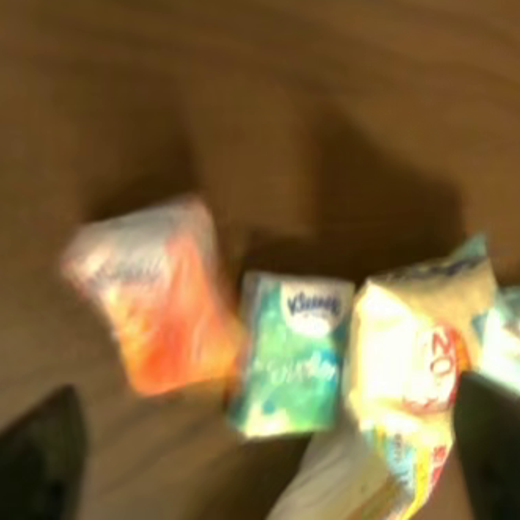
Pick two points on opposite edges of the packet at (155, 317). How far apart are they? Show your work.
Real size: about 7.2 cm
Opposite edges: (129, 213), (174, 388)
Size in the image = sqrt((174 - 129)^2 + (388 - 213)^2) = 181 px
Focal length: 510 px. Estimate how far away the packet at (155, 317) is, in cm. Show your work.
Distance = focal length * real size / size in the image = 510 * 7.2 / 181 = 20.3 cm
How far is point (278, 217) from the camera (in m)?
0.26
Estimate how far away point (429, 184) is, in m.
0.31
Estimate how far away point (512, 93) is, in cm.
33.9
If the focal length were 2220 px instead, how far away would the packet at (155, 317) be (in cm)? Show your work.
Distance = focal length * real size / size in the image = 2220 * 7.2 / 181 = 88.3 cm
